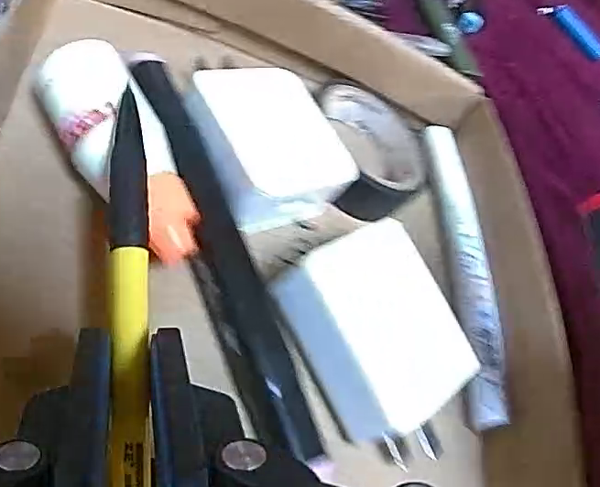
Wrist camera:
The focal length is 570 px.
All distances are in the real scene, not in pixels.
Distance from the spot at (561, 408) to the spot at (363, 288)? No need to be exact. 0.10m
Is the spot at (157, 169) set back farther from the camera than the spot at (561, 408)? No
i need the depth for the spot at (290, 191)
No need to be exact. 0.17m
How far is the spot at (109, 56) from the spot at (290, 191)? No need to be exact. 0.07m
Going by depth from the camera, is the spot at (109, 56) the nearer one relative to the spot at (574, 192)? Yes
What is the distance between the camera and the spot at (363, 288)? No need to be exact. 0.16m
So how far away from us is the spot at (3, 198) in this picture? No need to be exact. 0.14m
